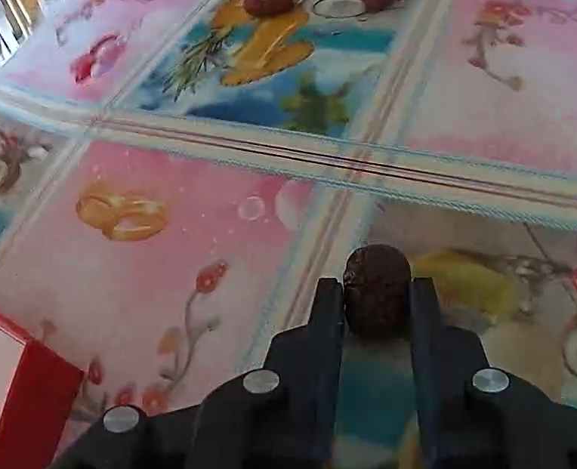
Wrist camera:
need distance the point at x=316, y=412 to the patterned tablecloth seen at x=532, y=84
Give it in centimeters. Reply in plain English.
The distance from the point at x=316, y=412 to the patterned tablecloth seen at x=532, y=84 is 15.3 cm.
What's the distance between the point at x=5, y=42 and the dark red date seen at x=378, y=303 (centimeters)? Reply in plain English.
The distance from the point at x=5, y=42 to the dark red date seen at x=378, y=303 is 239.9 cm.
What's the distance to the dark red date seen at x=378, y=303 from the camera position (centimeters)? Reply in plain English.
Judging by eye, the dark red date seen at x=378, y=303 is 11.8 cm from the camera.
How far does the point at x=558, y=266 sit from the point at x=303, y=223 (centimeters)? Reply in plain English.
A string stretched from the point at x=303, y=223 to the point at x=558, y=266 would measure 8.2 cm.
What is the distance between the camera and the point at x=316, y=412 (centimeters)? Reply in plain English.
Relative to the camera, the point at x=316, y=412 sits at a depth of 8.0 cm.
Which is farther away in this picture, the point at x=5, y=42 or the patterned tablecloth seen at x=532, y=84? Reply in plain English.
Out of the point at x=5, y=42 and the patterned tablecloth seen at x=532, y=84, the one further from the camera is the point at x=5, y=42.
